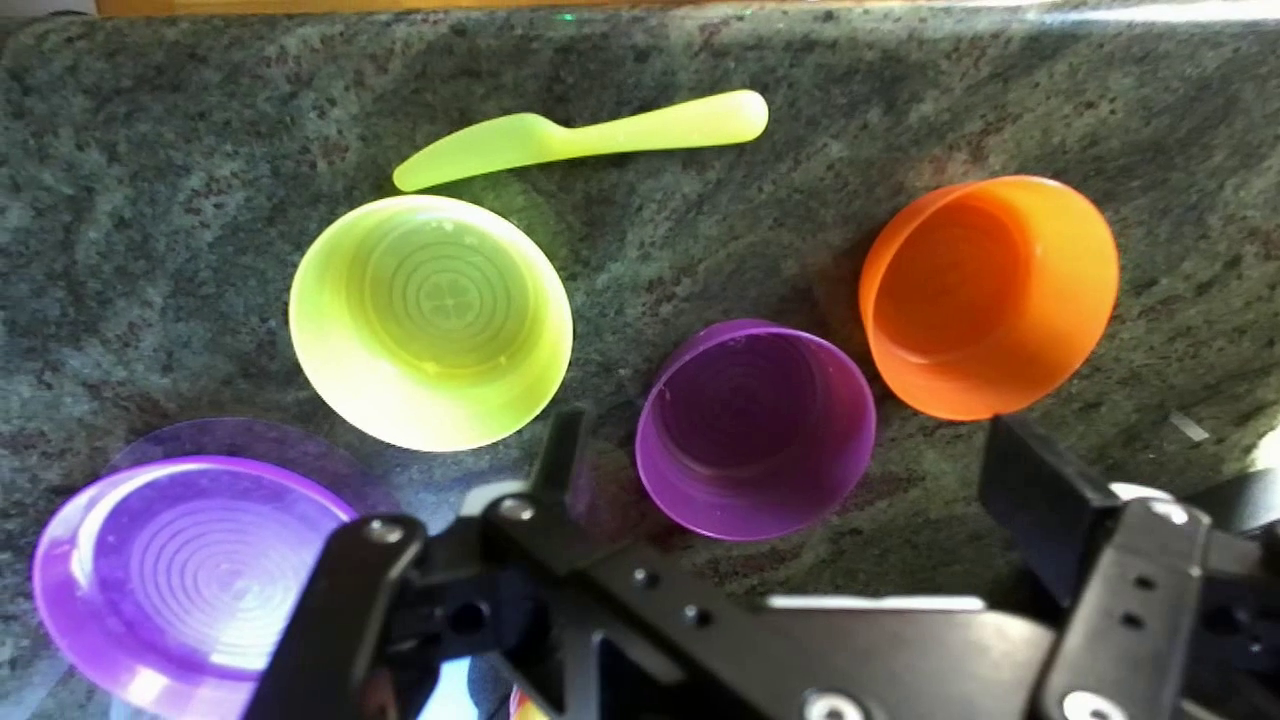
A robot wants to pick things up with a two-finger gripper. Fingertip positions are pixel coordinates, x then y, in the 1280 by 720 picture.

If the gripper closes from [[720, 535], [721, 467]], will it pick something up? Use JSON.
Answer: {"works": true}

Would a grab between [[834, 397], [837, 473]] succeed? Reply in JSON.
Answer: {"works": false, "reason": "slips"}

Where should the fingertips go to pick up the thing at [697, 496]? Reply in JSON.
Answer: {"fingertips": [[793, 433], [878, 440]]}

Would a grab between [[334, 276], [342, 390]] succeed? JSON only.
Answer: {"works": false, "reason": "finger_hits_object"}

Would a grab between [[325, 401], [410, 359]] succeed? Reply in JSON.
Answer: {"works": true}

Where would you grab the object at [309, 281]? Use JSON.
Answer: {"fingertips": [[293, 241], [367, 274]]}

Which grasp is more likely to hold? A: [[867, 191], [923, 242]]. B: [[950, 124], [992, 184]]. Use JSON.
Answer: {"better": "A", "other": "blocked"}

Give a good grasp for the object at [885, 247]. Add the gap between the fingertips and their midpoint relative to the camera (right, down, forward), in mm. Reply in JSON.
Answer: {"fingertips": [[861, 215], [903, 247]], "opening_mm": 29, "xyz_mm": [117, -64, 361]}

